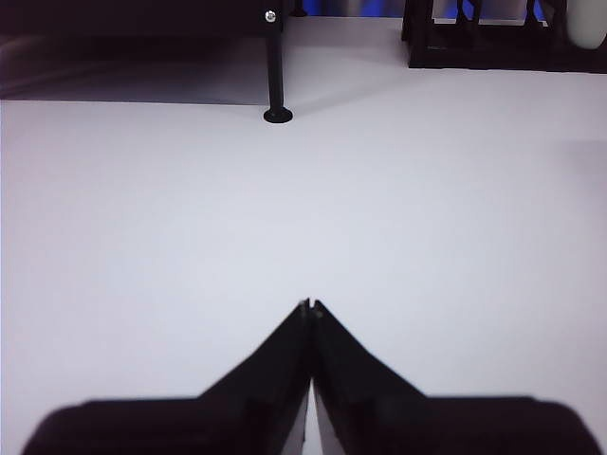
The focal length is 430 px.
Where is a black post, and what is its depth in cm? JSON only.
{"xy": [279, 114], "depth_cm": 42.5}
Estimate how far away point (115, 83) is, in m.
0.496
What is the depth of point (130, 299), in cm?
25.7
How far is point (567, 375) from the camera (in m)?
0.219
